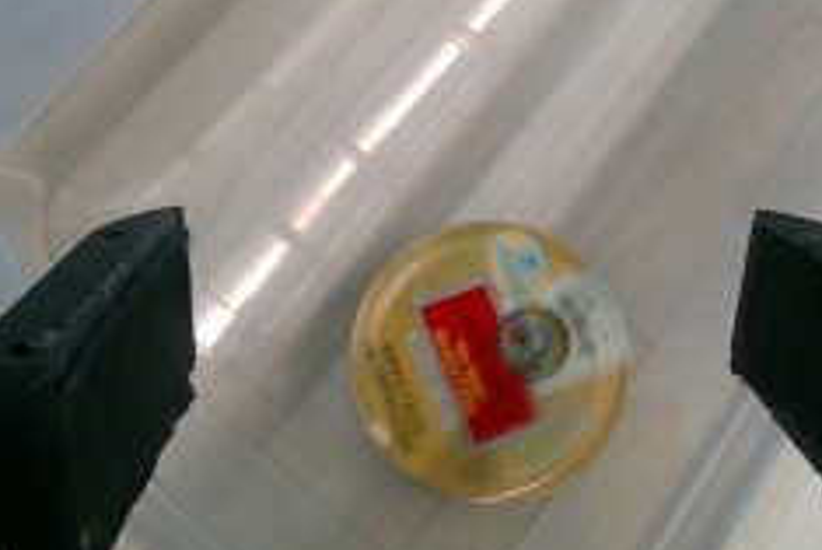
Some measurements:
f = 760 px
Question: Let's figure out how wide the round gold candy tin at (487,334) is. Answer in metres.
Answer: Around 0.08m.

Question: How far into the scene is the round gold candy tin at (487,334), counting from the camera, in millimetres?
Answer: Around 210mm.

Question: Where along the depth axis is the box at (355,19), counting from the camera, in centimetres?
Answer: Around 25cm.

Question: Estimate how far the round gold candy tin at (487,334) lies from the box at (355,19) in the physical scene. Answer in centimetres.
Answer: Around 11cm.

